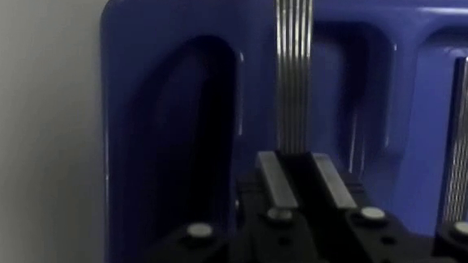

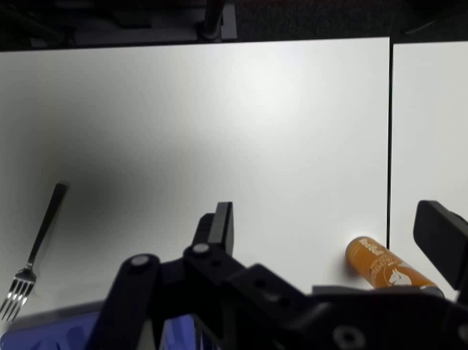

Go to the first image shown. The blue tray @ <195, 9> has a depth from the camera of 259 mm.
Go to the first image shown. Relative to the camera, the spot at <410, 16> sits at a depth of 252 mm.
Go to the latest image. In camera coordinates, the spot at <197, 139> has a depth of 473 mm.
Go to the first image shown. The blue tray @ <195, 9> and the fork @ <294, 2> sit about 103 mm from each other.
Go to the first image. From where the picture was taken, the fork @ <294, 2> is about 165 mm away.
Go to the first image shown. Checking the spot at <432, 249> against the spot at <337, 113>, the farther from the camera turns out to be the spot at <337, 113>.
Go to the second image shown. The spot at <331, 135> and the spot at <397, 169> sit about 128 mm from each other.
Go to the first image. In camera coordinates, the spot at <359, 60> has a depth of 294 mm.
